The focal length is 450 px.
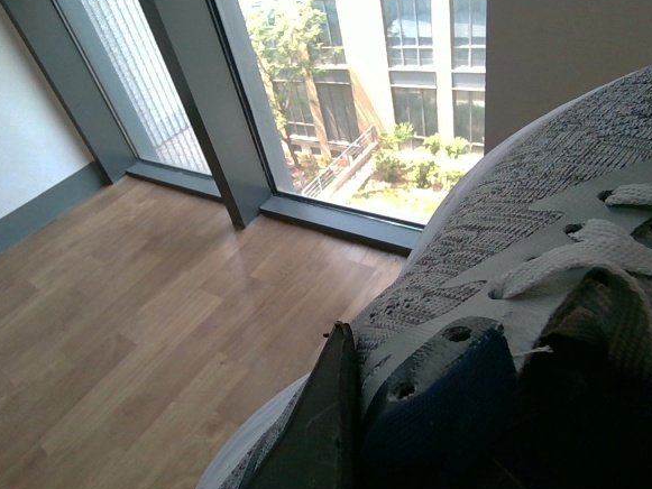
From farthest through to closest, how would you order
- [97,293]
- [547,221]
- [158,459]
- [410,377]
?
[97,293] → [158,459] → [547,221] → [410,377]

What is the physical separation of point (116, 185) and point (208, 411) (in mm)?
1418

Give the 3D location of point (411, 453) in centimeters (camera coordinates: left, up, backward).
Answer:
(-1.2, -3.0, -6.5)

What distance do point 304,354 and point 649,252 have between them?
3.212 ft

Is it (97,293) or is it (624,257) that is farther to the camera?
(97,293)

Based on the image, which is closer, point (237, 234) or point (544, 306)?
point (544, 306)

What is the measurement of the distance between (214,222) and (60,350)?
62.1 centimetres

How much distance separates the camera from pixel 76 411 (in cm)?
103.9

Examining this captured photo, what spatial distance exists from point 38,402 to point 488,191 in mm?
1283

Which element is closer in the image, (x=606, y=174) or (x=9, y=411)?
(x=606, y=174)

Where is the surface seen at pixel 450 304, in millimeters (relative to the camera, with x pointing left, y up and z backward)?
(-27, -13, -97)

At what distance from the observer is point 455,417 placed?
0.225 ft

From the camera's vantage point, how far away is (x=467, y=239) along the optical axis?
0.390ft

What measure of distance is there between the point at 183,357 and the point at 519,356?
1125mm

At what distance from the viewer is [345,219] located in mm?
1384

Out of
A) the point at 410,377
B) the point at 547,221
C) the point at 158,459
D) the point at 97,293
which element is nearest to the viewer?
the point at 410,377

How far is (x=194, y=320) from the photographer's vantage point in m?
1.194

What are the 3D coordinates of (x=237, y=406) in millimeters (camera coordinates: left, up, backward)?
(191, -348, -956)

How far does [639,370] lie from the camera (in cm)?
7.9

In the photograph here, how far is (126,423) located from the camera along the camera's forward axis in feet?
3.230

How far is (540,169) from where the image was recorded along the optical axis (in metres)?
0.133

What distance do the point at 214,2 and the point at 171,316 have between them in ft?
2.873

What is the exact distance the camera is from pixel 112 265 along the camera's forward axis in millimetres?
1497
